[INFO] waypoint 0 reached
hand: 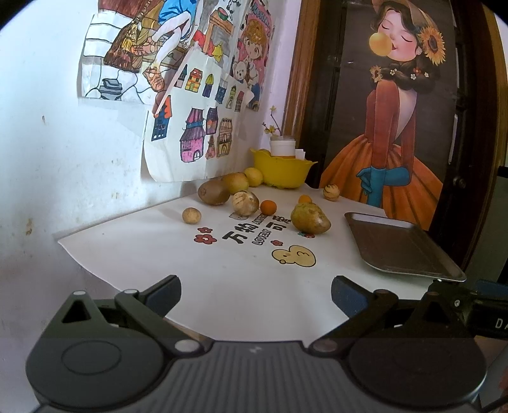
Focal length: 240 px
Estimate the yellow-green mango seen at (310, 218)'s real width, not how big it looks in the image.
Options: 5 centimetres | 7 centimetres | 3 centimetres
7 centimetres
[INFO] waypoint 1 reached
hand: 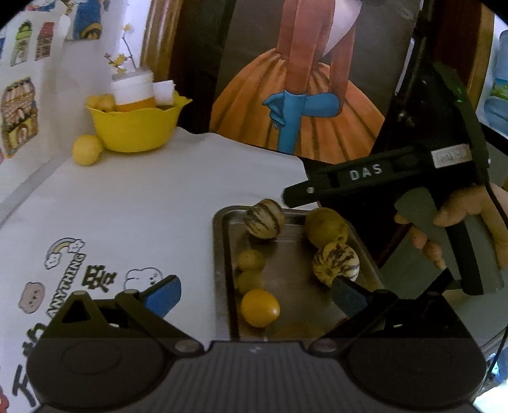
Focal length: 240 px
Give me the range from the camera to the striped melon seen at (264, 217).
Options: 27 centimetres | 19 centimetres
27 centimetres
